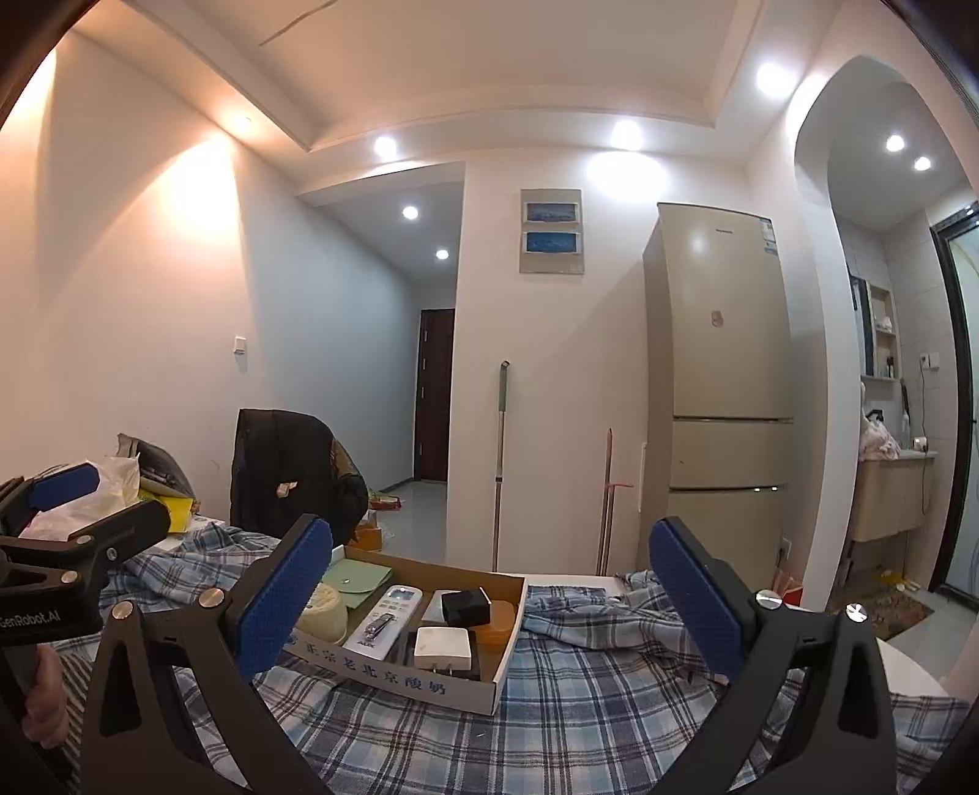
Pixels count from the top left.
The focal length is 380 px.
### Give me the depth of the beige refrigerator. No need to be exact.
44 inches

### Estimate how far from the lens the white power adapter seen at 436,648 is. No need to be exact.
10 inches

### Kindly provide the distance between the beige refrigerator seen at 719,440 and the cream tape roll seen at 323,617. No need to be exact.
50 inches

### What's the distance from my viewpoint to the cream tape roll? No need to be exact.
10 inches

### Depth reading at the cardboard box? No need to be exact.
8 inches

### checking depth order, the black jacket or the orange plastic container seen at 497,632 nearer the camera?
The orange plastic container

